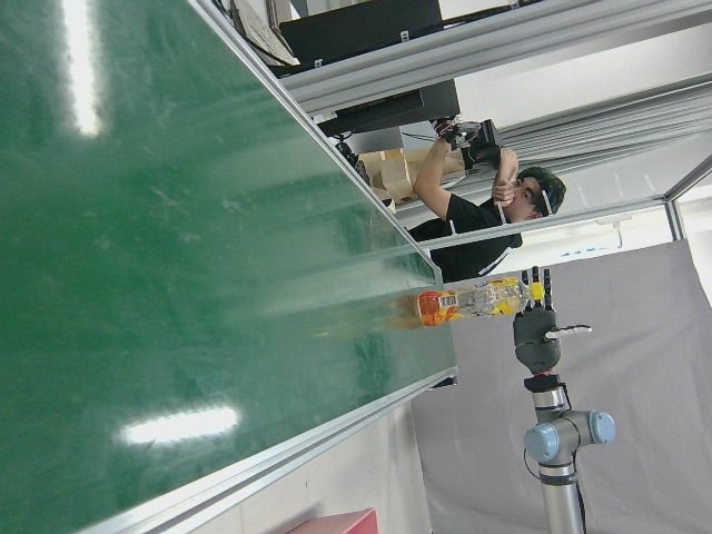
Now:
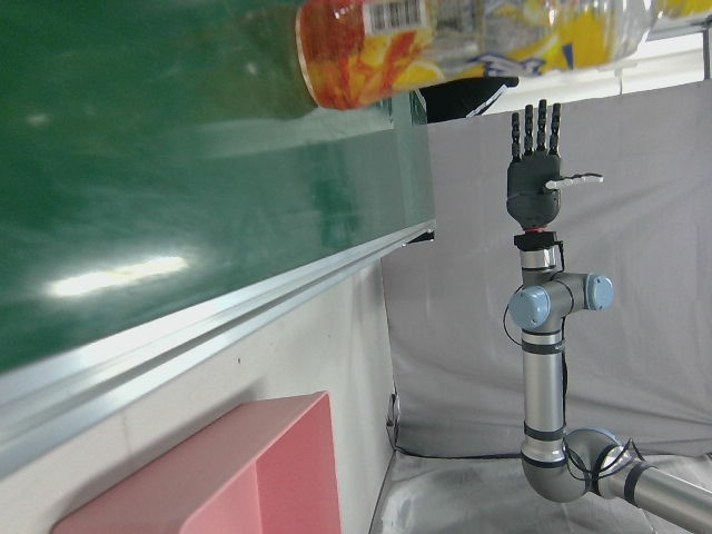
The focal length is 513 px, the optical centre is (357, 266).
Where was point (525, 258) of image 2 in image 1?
[537, 399]
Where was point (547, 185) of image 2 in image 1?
[547, 335]
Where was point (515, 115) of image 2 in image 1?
[514, 279]
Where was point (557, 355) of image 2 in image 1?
[572, 486]
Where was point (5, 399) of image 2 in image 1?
[299, 441]
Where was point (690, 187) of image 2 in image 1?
[678, 330]
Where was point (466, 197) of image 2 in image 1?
[483, 345]
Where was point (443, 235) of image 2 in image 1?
[465, 379]
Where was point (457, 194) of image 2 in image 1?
[475, 342]
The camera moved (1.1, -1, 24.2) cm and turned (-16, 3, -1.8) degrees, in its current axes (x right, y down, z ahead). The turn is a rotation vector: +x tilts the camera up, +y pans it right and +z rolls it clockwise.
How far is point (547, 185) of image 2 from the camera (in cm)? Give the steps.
Match in image 1: (547, 335)
Lens distortion: small
With the camera's turn undone = (547, 335) rotated by (16, -3, 1.8) degrees = (517, 196)
Shift in x = 517 - 547 = -30 px
Pixels from centre = 517 - 357 = 160 px
Depth = (focal length * move right - pixels from centre * move ahead) / shift = (513 * 1.1 - 160 * 24.2) / (-30) = (564.3 - 3872) / (-30) = -3307.7 / (-30) = 110.3 cm
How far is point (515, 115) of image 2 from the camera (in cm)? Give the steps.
Match in image 1: (514, 279)
Lens distortion: small
With the camera's turn undone = (514, 279) rotated by (16, -3, 1.8) degrees = (491, 138)
Shift in x = 491 - 515 = -24 px
Pixels from centre = 491 - 357 = 134 px
Depth = (focal length * move right - pixels from centre * move ahead) / shift = (513 * 1.1 - 134 * 24.2) / (-24) = (564.3 - 3242.8) / (-24) = -2678.5 / (-24) = 111.6 cm
